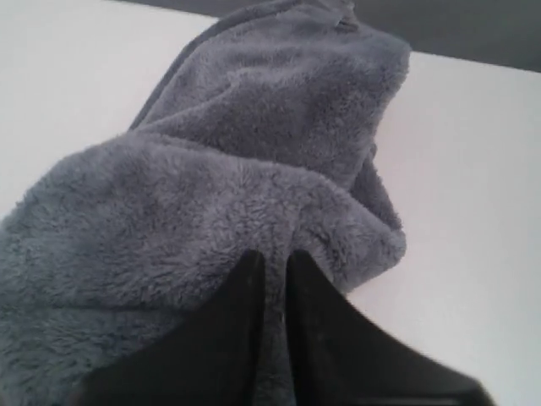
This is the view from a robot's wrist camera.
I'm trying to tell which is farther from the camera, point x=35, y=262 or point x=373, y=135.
point x=373, y=135
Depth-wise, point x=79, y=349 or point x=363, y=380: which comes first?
point x=363, y=380
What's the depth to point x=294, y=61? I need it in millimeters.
234 mm
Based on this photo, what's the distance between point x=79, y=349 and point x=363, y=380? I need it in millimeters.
111 mm
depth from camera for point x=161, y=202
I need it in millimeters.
157 mm
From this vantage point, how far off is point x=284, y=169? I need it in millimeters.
161 mm
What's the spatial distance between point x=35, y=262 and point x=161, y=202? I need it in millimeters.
49 mm
